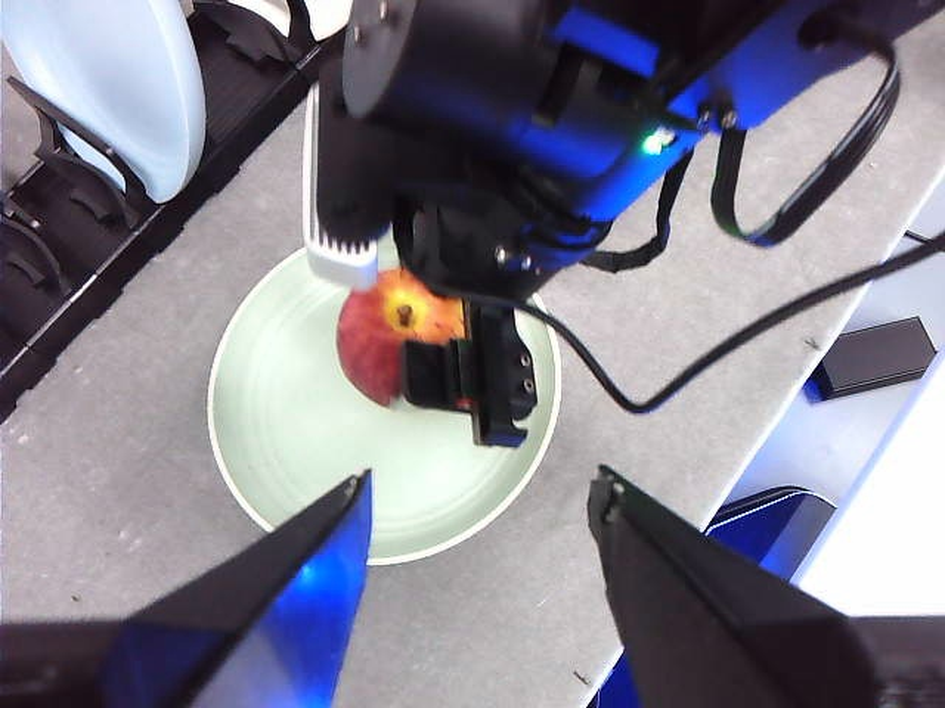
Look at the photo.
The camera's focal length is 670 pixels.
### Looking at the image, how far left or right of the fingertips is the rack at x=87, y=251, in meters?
left 0.259 m

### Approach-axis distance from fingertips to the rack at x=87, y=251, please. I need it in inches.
about 13.0 in

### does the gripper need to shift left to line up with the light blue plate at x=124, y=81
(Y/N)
Y

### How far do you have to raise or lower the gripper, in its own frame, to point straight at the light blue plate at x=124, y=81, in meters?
up 0.084 m

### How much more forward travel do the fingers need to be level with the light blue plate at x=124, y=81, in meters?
about 0.349 m

